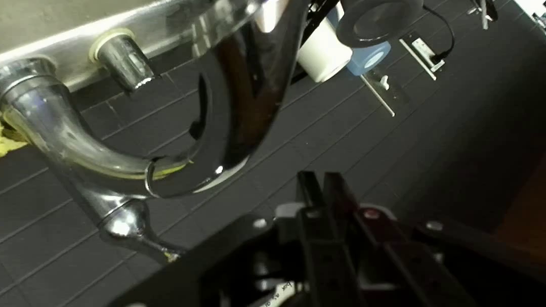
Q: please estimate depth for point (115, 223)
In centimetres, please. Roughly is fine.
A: Approx. 31 centimetres
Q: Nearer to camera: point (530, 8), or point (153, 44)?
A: Point (153, 44)
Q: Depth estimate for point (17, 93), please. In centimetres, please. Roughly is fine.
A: Approx. 31 centimetres
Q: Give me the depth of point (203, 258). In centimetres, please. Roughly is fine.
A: Approx. 10 centimetres
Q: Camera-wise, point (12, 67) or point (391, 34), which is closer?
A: Point (12, 67)
